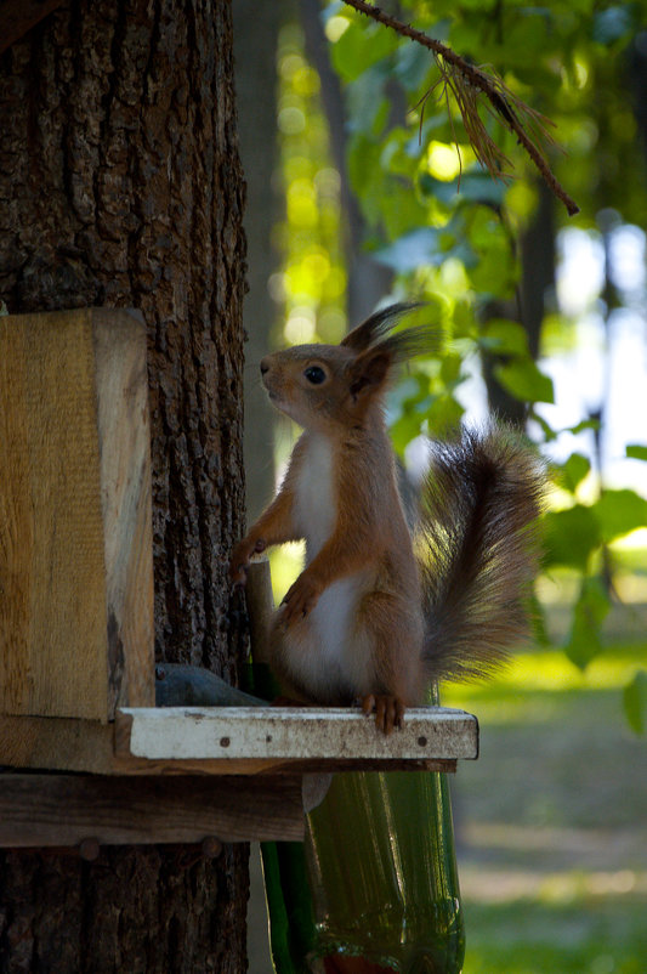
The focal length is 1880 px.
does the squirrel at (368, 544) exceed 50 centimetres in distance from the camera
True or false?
true
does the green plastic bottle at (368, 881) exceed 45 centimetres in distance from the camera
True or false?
true
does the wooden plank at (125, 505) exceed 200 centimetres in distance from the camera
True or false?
false
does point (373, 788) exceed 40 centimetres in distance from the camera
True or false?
true
